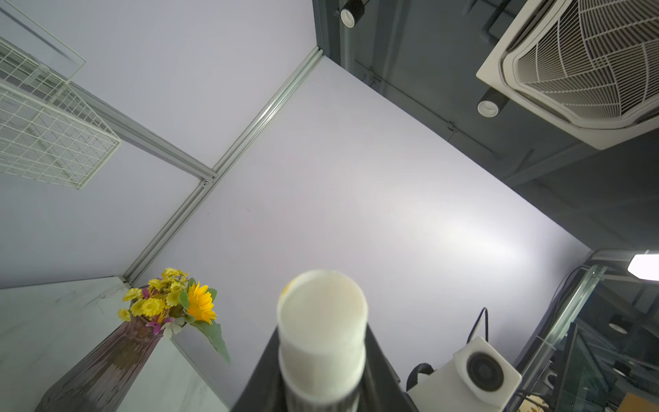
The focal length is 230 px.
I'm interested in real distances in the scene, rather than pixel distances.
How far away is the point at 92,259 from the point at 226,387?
493 mm

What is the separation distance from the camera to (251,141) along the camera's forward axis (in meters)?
0.801

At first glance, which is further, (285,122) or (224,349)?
(285,122)

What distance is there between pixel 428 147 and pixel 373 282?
0.434 metres

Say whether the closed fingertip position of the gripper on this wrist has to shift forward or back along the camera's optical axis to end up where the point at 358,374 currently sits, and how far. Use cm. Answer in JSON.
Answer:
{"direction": "back", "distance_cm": 3.2}

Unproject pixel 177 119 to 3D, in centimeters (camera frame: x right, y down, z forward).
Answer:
(-35.5, -19.0, 56.2)

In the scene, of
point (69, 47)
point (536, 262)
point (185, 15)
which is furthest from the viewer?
point (536, 262)

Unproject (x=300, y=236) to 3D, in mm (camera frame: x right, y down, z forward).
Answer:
(-75, 100, 730)

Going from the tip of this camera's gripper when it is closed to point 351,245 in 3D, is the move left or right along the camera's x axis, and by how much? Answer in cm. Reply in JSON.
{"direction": "right", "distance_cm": 8.5}

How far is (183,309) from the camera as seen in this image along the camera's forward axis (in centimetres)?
36.2

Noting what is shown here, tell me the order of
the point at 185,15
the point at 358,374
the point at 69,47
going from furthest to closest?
1. the point at 185,15
2. the point at 69,47
3. the point at 358,374

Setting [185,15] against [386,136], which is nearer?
[185,15]

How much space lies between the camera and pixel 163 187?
657 mm

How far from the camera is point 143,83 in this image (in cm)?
45.4

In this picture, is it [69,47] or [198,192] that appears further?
[198,192]

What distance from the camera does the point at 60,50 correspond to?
33.6 centimetres

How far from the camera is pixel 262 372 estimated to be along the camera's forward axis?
2.67 inches

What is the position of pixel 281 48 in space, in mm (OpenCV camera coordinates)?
(-130, -440, 704)

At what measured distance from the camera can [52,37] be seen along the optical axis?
12.69 inches

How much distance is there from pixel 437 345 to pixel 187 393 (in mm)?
651

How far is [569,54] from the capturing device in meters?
1.266

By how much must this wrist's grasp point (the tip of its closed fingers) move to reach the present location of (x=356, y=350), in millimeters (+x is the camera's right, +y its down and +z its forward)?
(9, -14, -34)

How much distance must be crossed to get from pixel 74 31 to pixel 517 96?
87.58 inches

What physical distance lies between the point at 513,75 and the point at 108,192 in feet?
7.240

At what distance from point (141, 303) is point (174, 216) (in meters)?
0.482

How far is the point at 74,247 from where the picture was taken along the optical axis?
548 mm

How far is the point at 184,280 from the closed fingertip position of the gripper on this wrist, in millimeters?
429
